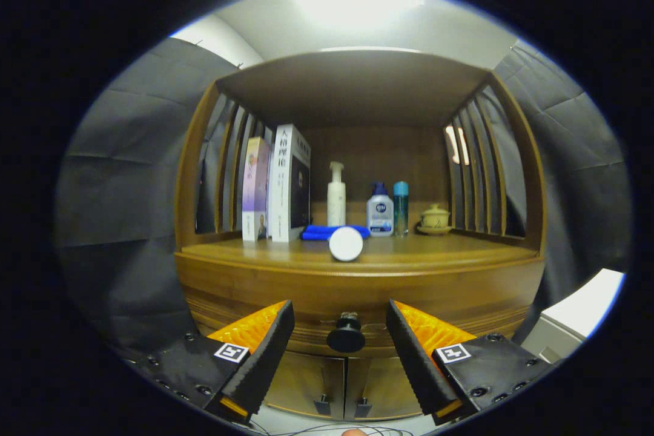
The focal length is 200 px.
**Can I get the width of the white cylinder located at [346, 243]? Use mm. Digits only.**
37

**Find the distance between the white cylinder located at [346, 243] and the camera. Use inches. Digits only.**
8.3

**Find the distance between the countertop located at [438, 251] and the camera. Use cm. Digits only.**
26.1

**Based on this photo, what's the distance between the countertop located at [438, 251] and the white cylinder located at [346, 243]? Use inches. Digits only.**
5.6

